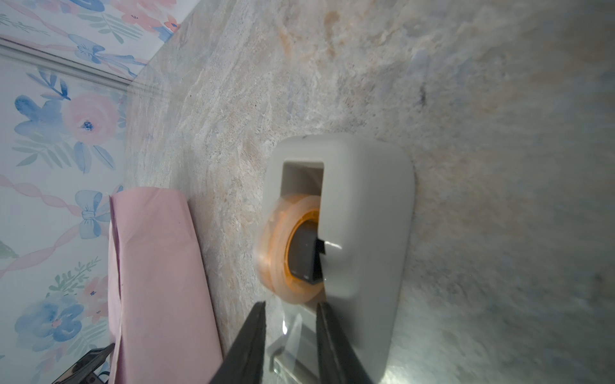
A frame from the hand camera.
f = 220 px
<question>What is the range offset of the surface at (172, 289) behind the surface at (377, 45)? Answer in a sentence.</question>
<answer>The offset in depth of the surface at (172, 289) relative to the surface at (377, 45) is 0.10 metres.</answer>
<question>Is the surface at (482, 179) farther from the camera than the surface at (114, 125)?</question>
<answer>no</answer>
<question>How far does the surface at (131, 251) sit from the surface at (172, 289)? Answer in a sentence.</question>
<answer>From the surface at (172, 289) to the surface at (131, 251) it is 0.05 metres.</answer>
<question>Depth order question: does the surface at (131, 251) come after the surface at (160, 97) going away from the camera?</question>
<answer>no</answer>
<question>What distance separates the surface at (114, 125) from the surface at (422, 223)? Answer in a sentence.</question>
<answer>The surface at (114, 125) and the surface at (422, 223) are 0.89 metres apart.</answer>
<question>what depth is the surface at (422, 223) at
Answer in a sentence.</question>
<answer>The distance between the lens and the surface at (422, 223) is 0.10 metres.</answer>
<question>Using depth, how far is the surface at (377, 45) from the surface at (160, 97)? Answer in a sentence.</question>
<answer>The surface at (377, 45) and the surface at (160, 97) sit about 0.42 metres from each other.</answer>
